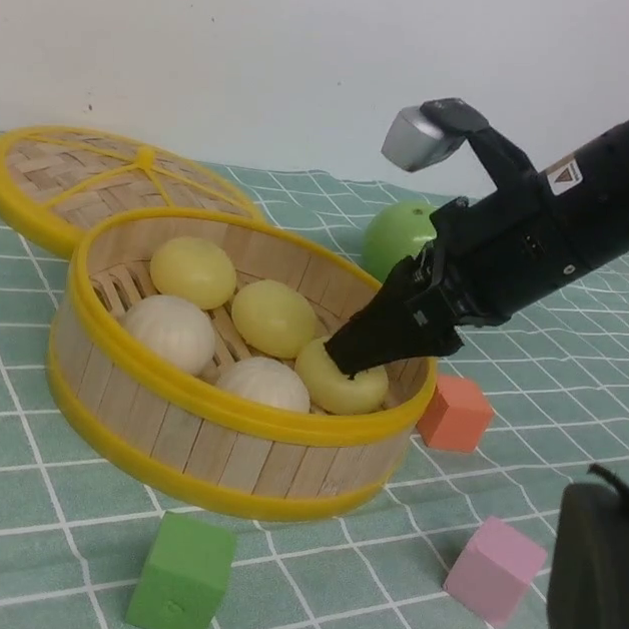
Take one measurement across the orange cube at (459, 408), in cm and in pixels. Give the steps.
Physical size ≈ 5.0 cm
Opposite edges: (442, 449), (472, 380)
Apparent size = √((472 − 442)² + (449 − 380)²) = 75 px
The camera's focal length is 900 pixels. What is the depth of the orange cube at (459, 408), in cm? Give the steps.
Distance = focal length × physical size ÷ apparent size = 900 × 5.0 ÷ 75 = 60.0 cm
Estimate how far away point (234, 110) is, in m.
0.850
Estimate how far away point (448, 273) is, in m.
0.462
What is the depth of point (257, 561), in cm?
43.9
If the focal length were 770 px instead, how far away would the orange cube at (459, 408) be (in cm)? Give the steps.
Distance = focal length × physical size ÷ apparent size = 770 × 5.0 ÷ 75 = 51.3 cm
